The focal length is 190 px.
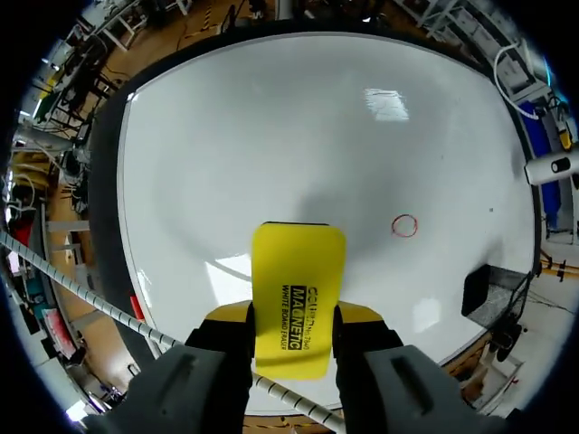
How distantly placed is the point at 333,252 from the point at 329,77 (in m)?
0.220

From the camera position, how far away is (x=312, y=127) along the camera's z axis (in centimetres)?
18.6

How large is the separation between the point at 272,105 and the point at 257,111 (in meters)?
0.019

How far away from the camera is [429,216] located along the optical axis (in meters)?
0.185

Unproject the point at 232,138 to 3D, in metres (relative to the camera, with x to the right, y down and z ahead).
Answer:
(-0.067, -0.090, 0.186)

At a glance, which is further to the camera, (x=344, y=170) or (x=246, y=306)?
(x=344, y=170)

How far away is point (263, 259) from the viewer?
0.285 ft

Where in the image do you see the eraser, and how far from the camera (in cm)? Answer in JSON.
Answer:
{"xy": [298, 298], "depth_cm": 8.7}

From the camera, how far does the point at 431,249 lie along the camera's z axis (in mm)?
185

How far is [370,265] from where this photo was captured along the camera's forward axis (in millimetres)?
186

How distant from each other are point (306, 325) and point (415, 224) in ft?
0.563

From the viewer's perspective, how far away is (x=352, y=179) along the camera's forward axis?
0.186 m

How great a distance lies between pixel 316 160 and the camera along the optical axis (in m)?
0.186

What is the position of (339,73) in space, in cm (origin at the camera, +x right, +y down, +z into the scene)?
(5.8, -19.0, 18.5)

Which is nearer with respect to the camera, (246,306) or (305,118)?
(246,306)

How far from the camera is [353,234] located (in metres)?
0.186

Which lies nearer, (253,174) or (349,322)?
(349,322)

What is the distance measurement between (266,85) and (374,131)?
0.140 meters
